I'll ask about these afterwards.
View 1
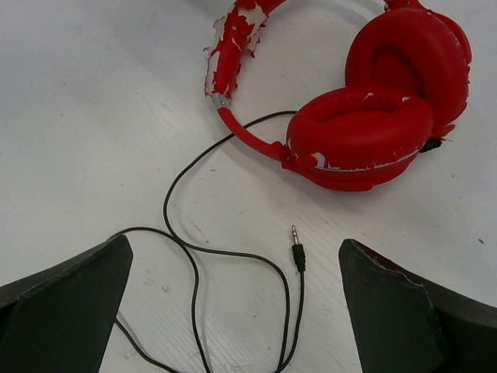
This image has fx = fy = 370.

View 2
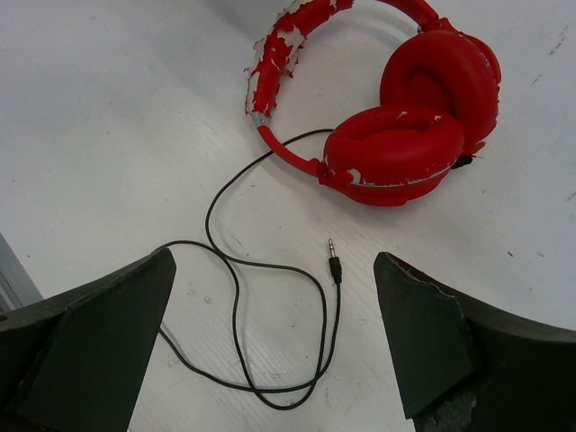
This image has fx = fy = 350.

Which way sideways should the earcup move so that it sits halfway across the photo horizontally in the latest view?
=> Left
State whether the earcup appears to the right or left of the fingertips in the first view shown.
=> Right
